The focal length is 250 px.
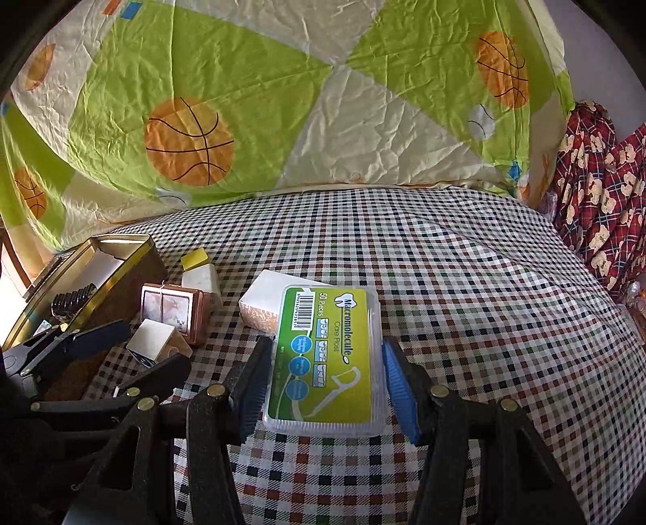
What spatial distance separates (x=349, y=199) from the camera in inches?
14.26

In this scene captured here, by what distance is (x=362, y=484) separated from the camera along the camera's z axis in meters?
0.097

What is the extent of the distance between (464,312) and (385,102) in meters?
0.306

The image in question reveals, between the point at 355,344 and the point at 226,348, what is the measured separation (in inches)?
4.44

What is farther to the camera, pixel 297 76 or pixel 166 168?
pixel 166 168

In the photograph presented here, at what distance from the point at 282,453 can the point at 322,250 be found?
198 mm

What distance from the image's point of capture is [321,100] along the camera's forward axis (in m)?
0.286

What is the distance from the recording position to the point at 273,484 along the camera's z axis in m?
0.098

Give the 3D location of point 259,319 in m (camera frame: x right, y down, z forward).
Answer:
(-0.049, 0.031, 0.176)

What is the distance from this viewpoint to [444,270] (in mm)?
227

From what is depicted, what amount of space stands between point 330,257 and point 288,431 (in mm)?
187

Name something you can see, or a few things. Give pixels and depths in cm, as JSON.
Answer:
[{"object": "basketball-print sheet", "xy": [323, 101], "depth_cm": 28.6}, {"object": "green label", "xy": [323, 359], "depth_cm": 10.5}]

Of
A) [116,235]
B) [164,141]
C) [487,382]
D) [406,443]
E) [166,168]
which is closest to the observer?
[406,443]

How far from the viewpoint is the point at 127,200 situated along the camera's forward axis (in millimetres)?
351

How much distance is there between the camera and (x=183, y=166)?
317 millimetres

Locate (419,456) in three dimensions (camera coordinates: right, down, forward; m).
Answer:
(0.053, 0.100, 0.105)

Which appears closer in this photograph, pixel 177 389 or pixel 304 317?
pixel 304 317

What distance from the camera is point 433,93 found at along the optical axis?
27.7 centimetres
